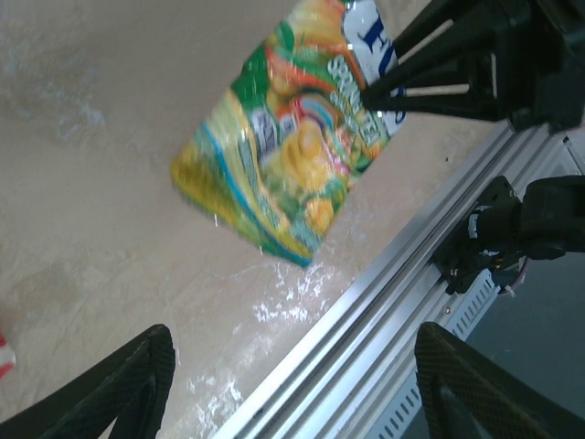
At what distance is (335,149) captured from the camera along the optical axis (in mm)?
220

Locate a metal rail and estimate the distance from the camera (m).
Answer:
(366, 320), 0.422 m

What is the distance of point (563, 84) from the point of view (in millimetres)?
158

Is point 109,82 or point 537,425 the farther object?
point 109,82

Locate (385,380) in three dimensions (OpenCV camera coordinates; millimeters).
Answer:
(114, 194, 420)

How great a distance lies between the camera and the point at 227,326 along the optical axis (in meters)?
0.352

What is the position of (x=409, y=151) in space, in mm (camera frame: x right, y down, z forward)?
(163, -89, 481)

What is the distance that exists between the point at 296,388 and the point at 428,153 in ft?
1.147

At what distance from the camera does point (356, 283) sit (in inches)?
16.59

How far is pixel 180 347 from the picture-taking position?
0.332 metres

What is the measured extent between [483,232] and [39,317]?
1.670 feet

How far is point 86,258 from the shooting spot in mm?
309

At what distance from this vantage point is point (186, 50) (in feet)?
1.217

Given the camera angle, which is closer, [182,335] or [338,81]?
[338,81]

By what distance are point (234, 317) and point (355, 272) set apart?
0.500ft

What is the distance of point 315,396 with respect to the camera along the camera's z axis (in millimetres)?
382

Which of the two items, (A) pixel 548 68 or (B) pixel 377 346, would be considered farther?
(B) pixel 377 346

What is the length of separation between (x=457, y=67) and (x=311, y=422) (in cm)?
35.8
